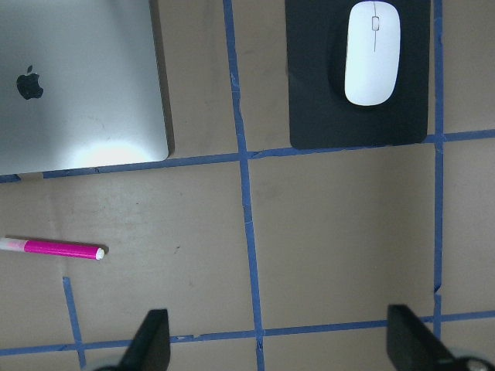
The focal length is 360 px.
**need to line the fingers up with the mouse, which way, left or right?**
Right!

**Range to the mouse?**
15.4 inches, roughly.

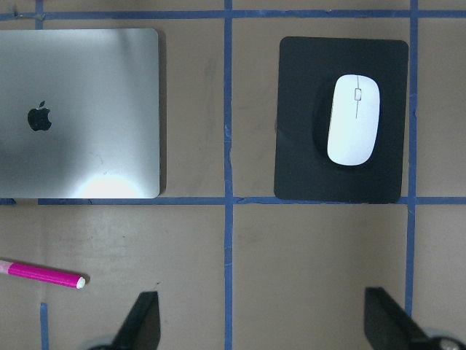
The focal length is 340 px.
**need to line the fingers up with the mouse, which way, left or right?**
Right!

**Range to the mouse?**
16.3 inches, roughly.

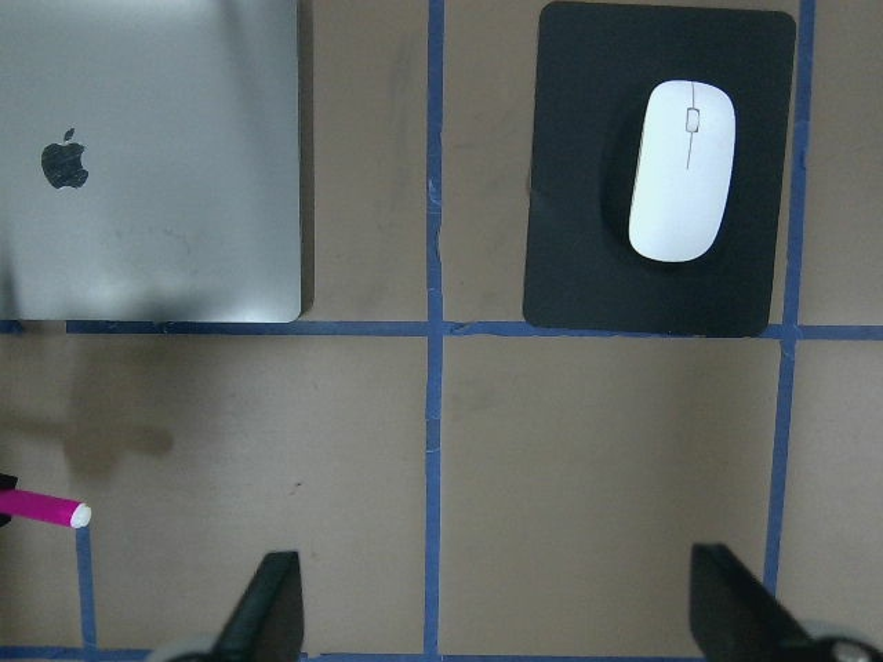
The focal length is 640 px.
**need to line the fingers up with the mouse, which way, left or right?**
Right!

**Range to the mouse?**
15.5 inches, roughly.

